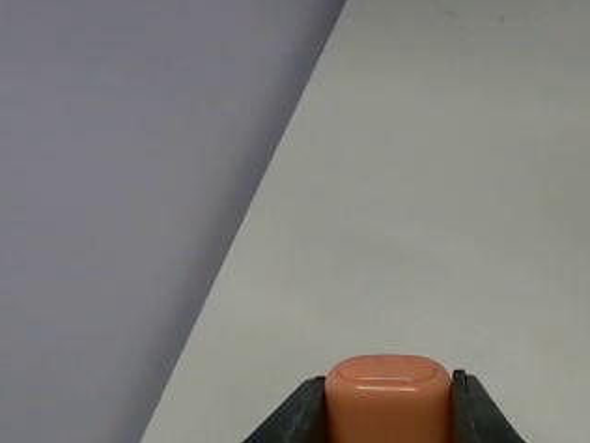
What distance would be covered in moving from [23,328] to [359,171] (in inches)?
11.22

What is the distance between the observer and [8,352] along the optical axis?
59.1 centimetres

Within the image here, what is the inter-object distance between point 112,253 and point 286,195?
0.149 metres

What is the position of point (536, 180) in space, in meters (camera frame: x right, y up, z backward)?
(0.162, 0.029, -0.485)

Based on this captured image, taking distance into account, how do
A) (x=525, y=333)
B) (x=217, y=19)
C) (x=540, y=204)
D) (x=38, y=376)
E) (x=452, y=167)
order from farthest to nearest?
(x=217, y=19)
(x=38, y=376)
(x=452, y=167)
(x=540, y=204)
(x=525, y=333)

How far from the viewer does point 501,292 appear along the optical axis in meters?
0.466

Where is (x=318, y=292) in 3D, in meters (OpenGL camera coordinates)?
(0.019, -0.055, -0.574)

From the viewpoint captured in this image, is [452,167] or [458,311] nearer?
[458,311]

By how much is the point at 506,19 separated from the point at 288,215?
0.235 metres

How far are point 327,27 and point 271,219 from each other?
8.18 inches

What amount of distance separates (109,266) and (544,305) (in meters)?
0.359

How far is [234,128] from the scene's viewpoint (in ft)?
2.249

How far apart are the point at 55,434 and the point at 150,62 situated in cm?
31.0

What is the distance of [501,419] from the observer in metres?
0.113

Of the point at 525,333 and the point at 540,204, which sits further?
the point at 540,204

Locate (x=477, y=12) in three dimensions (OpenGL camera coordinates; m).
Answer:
(0.145, 0.166, -0.590)

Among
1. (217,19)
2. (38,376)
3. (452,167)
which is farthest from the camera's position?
(217,19)

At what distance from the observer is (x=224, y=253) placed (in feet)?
2.288

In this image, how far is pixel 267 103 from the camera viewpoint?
27.67 inches

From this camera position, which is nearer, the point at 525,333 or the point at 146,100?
the point at 525,333

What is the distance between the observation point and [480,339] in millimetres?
462

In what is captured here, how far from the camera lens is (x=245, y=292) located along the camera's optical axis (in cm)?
63.0

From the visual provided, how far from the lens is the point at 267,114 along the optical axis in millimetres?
705
